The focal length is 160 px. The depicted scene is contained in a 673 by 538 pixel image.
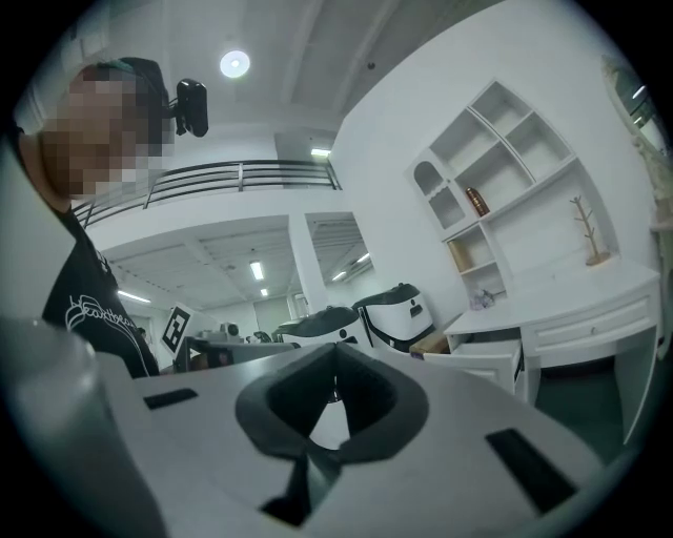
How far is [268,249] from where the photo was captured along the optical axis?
3061 millimetres

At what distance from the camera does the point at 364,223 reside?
7.166 feet

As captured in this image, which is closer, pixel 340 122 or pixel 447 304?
pixel 447 304

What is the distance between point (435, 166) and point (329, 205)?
1597 millimetres

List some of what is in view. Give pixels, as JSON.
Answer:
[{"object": "drawer", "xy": [486, 355]}]

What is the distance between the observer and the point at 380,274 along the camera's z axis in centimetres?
204.8

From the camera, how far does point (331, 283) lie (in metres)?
6.363

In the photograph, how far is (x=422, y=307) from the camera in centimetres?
122.0

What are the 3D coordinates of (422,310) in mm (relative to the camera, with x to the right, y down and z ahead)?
(719, 367, 1208)

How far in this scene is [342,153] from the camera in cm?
230.8

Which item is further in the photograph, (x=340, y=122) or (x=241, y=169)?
(x=340, y=122)

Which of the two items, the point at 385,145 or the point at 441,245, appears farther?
the point at 385,145

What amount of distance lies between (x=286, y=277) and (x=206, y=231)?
3306 millimetres

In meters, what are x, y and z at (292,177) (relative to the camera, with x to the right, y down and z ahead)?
(-0.747, -1.551, 2.481)

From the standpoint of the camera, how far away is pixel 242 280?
4.020m

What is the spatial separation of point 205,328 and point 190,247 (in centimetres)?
259.9

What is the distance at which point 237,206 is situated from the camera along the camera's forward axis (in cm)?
173.5

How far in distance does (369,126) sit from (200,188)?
2.570 m
